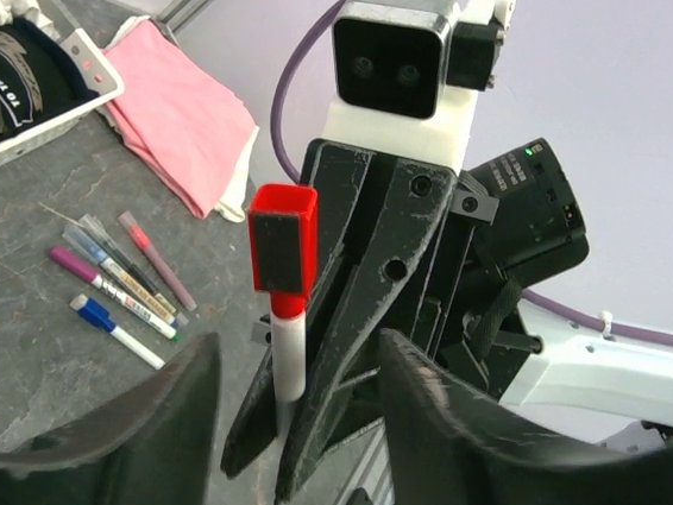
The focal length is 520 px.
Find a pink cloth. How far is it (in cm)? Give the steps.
Pixel: (183, 120)
Opposite edges: (110, 49), (232, 172)
Size in the image = √((232 - 110)² + (172 - 49)²) = 173 px
Actual size ≈ 20.1 cm
Depth = focal length · actual size / size in the image = 520 · 20.1 / 173 = 60.4 cm
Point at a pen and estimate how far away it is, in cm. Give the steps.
Pixel: (61, 254)
Opposite edges: (51, 248), (176, 333)
Size in the image = √((176 - 51)² + (333 - 248)²) = 151 px
Actual size ≈ 13.5 cm
Depth = focal length · actual size / size in the image = 520 · 13.5 / 151 = 46.5 cm
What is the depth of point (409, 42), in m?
0.18
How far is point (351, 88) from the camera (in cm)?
20.7
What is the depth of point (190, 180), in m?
0.61
